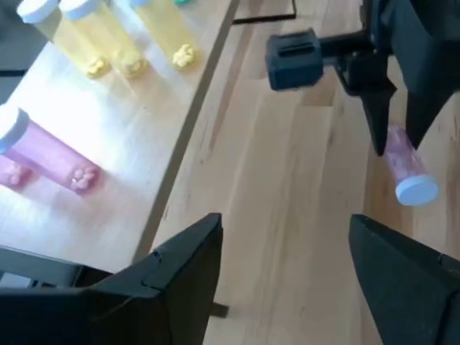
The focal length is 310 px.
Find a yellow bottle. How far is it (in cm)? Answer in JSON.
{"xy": [92, 17], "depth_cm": 20.0}
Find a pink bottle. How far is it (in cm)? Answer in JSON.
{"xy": [9, 134], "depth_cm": 15.0}
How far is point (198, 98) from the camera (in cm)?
21.9
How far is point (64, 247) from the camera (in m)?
0.185
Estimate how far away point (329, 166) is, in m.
0.327
